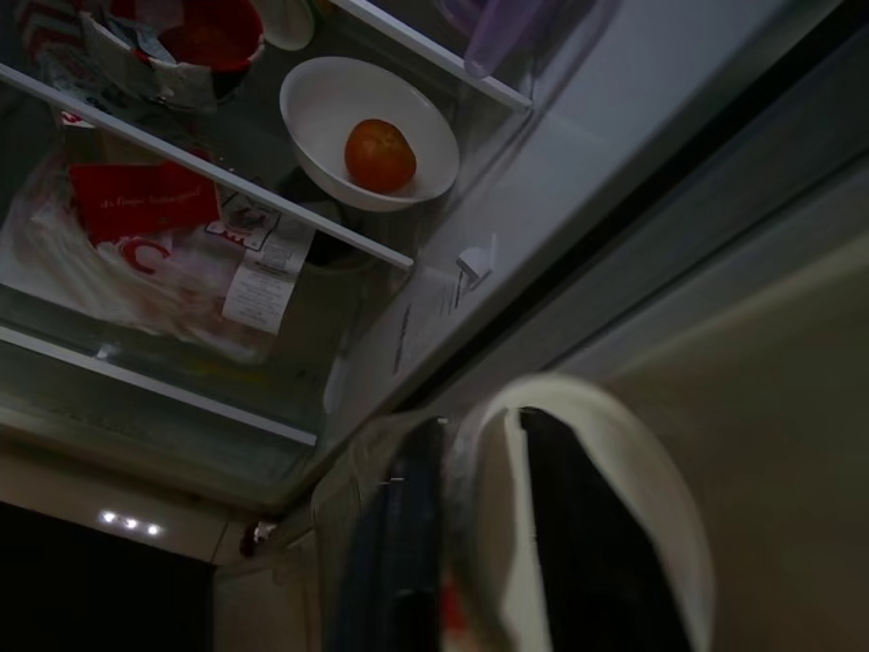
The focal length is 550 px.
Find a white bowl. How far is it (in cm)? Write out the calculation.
Location: (321, 120)
Edge pixels: (297, 67), (428, 198)
Size in pixels = √((428 - 297)² + (198 - 67)²) = 185 px
True size ≈ 16.1 cm
Distance = focal length × true size / size in pixels = 550 × 16.1 / 185 = 47.9 cm
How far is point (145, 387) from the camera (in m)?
0.562
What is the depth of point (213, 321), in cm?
55.8
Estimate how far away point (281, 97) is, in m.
0.457
